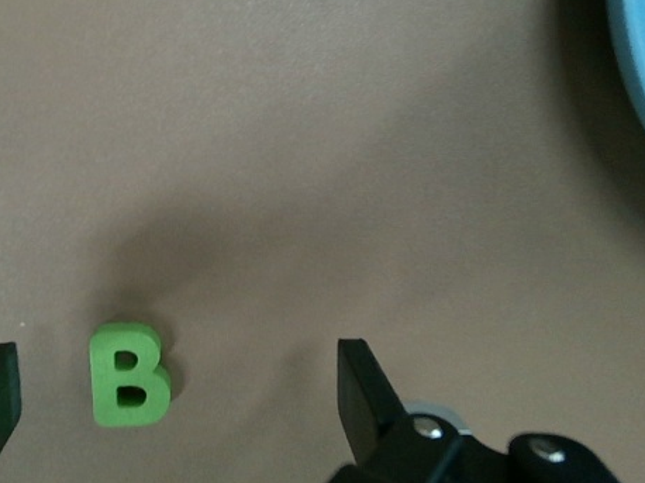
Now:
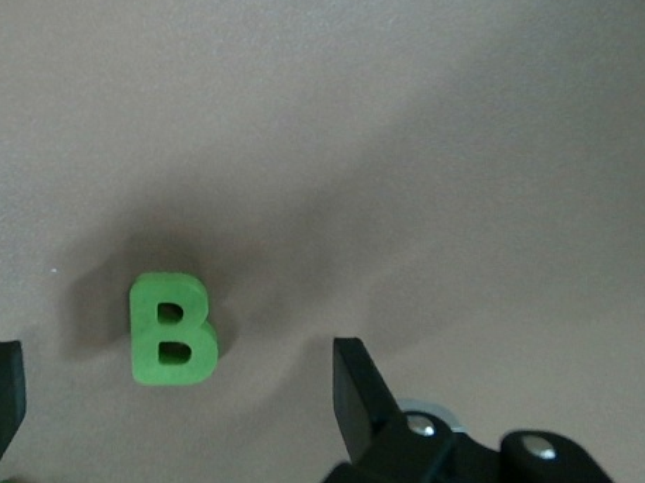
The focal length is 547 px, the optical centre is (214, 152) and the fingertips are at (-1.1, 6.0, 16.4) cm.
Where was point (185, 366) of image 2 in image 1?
[141, 408]
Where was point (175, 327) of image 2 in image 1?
[131, 372]
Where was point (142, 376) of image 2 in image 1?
[104, 419]
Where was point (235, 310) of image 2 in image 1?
[186, 354]
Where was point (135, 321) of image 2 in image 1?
[95, 369]
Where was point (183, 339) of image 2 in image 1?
[138, 383]
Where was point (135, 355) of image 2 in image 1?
[96, 400]
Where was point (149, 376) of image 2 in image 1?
[110, 419]
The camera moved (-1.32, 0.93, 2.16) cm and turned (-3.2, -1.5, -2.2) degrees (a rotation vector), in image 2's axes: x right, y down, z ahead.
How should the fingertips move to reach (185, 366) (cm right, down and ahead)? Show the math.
In image 1: (141, 408)
Lens distortion: small
Without the rotation = (141, 408) rotated by (3.2, 1.5, 2.2) degrees = (148, 368)
Disparity in x = 148 - 185 = -37 px
Pixels from centre = 148 - 214 = -66 px
Depth = (focal length * move right - pixels from centre * move ahead) / disparity = (547 * (-1.32) - (-66) * 2.16) / (-37) = (-722.04 - (-142.56)) / (-37) = -579.48 / (-37) = 15.7 cm
Right of the camera = (x - centre x) * depth / focal length = (185 - 214) * 15.7 / 547 = -0.8 cm
Down from the camera = (y - centre y) * depth / focal length = (366 - 152) * 15.7 / 547 = 6.1 cm
From the fingertips = (right, down, depth) - fingertips = (-0.8, 6.1, 15.7) - (-1.1, 6.0, 16.4) = (0.3, 0.1, -0.7) cm
Between the fingers? yes
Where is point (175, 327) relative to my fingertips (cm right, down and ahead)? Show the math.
In image 1: (131, 372)
Lens distortion: small
Without the rotation = (131, 372) rotated by (3.2, 1.5, 2.2) degrees = (140, 334)
Disparity in x = 140 - 175 = -35 px
Pixels from centre = 140 - 214 = -74 px
Depth = (focal length * move right - pixels from centre * move ahead) / disparity = (547 * (-1.32) - (-74) * 2.16) / (-35) = (-722.04 - (-159.84)) / (-35) = -562.2 / (-35) = 16.1 cm
Right of the camera = (x - centre x) * depth / focal length = (175 - 214) * 16.1 / 547 = -1.1 cm
Down from the camera = (y - centre y) * depth / focal length = (327 - 152) * 16.1 / 547 = 5.2 cm
From the fingertips = (right, down, depth) - fingertips = (-1.1, 5.2, 16.1) - (-1.1, 6.0, 16.4) = (0.0, -0.8, -0.3) cm
Between the fingers? yes
